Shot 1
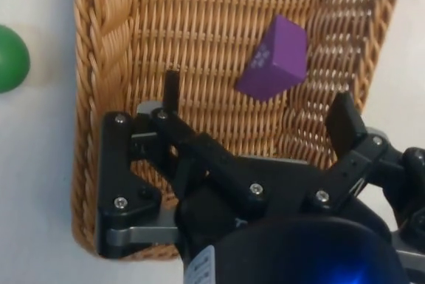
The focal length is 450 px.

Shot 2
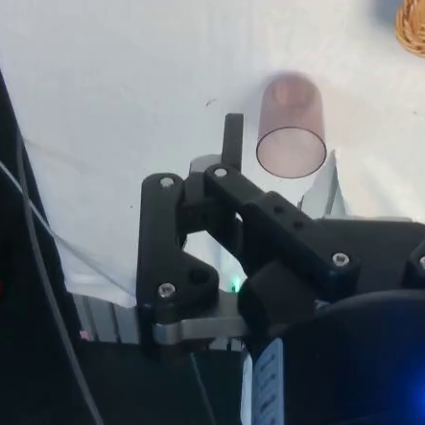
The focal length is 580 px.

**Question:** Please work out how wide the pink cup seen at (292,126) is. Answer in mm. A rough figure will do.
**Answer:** The pink cup seen at (292,126): about 63 mm.

